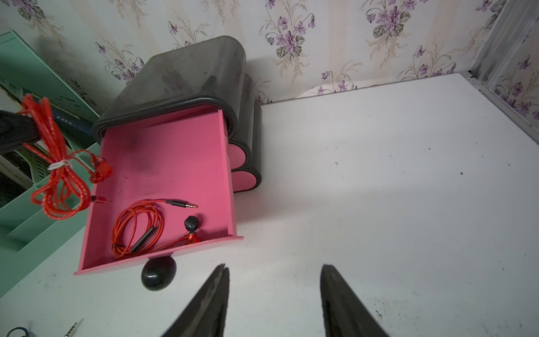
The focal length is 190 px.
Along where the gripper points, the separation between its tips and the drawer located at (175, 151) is 17.9cm.
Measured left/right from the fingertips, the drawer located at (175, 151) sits 13.3cm to the left.
